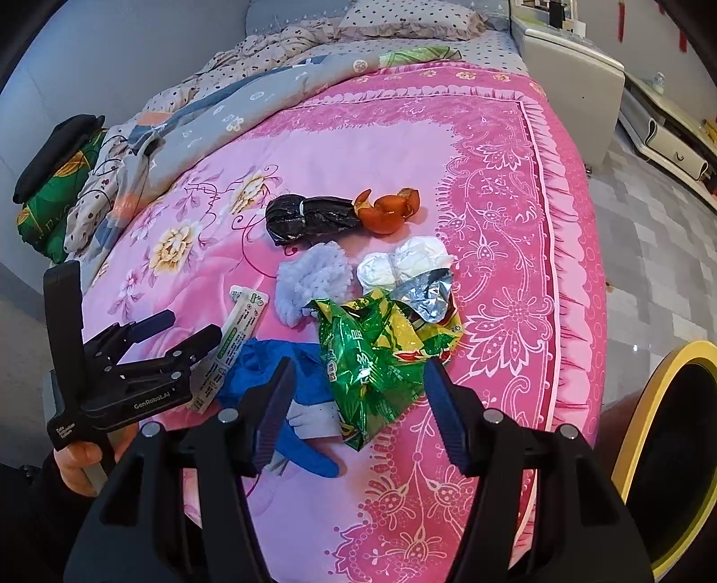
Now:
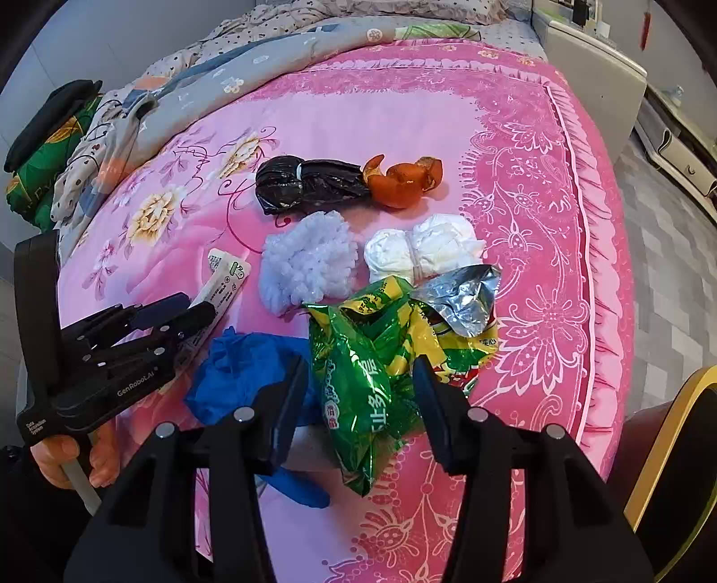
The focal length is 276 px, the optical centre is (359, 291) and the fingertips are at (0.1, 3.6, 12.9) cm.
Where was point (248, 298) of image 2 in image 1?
[267, 314]
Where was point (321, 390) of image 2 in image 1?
[326, 371]
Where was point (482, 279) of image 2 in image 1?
[442, 279]
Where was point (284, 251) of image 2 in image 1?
[296, 274]
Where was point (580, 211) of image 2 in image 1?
[545, 218]
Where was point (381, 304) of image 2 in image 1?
[368, 303]
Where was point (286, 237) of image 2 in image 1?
[296, 263]
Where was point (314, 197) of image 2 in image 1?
[315, 231]
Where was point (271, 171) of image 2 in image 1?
[278, 209]
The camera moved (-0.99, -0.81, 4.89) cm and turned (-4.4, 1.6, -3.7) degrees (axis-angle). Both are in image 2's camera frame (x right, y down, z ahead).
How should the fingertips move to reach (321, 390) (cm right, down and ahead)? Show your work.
Match in image 1: (326, 371)
Lens distortion: small
Corrected for the turn = (326, 371) rotated by (4.4, -1.6, 3.7) degrees = (314, 346)
Shift in y = 346 - 390 = -44 px
Pixels from centre = 346 - 291 = 55 px
Depth = (focal length * move down - pixels from centre * move ahead) / shift = (276 * (-0.81) - 55 * 4.89) / (-44) = (-223.56 - 268.95) / (-44) = -492.51 / (-44) = 11.2 cm
Right of the camera ~ -1.7 cm
Down from the camera ~ 4.3 cm
Offset = (right, down, depth) - fingertips = (-1.7, 4.3, 11.2) - (0.1, 3.6, 12.9) = (-1.8, 0.7, -1.7) cm
Between the fingers? yes
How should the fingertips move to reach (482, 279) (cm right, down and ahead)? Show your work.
Match in image 1: (442, 279)
Lens distortion: too large to triangulate
Depth ~ 13.2 cm
Right of the camera ~ 6.3 cm
Down from the camera ~ -0.6 cm
Offset = (right, down, depth) - fingertips = (6.3, -0.6, 13.2) - (0.1, 3.6, 12.9) = (6.2, -4.2, 0.3) cm
Between the fingers? no
